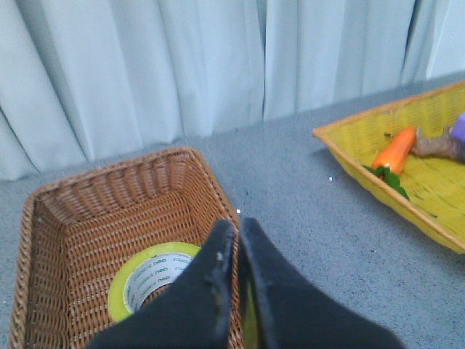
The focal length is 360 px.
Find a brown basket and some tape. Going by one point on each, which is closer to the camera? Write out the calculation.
Brown basket: pixel (88, 221), depth ≈ 51.0 cm
Tape: pixel (155, 267), depth ≈ 38.9 cm
Compare the depths: 38.9 < 51.0
Answer: tape
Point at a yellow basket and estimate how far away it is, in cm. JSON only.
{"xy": [433, 181], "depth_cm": 54.4}
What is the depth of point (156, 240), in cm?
47.2
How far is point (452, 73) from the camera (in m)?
0.85
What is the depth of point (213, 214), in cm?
45.2
